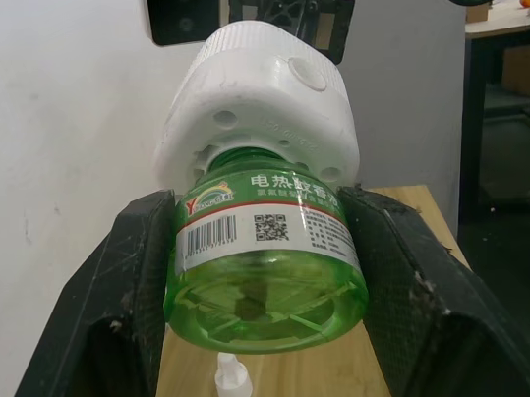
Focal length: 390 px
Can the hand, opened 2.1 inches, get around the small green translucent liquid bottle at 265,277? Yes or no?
Yes
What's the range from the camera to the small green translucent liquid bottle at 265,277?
It's about 2.7 inches away.
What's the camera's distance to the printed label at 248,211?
Close to 2.9 inches.
